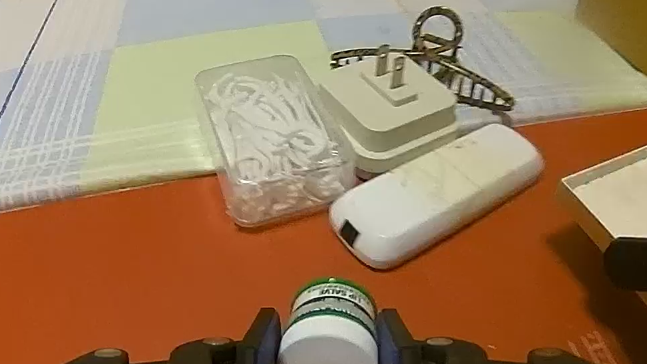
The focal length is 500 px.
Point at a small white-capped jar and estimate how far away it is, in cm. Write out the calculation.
Location: (326, 356)
Edges: (280, 343), (377, 343)
Size in pixels = 377 − 280 = 97 px
Real size ≈ 2.7 cm
Distance from the camera = focal length × real size ÷ size in pixels = 500 × 2.7 ÷ 97 = 13.9 cm
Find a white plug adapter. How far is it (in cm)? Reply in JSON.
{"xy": [396, 108], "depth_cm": 23.1}
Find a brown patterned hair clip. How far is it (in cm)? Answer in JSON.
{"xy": [436, 61], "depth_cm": 27.3}
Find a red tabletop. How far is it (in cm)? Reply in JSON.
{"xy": [43, 295], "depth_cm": 18.5}
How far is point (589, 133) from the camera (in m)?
0.270
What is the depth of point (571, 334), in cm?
18.0
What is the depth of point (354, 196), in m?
0.210
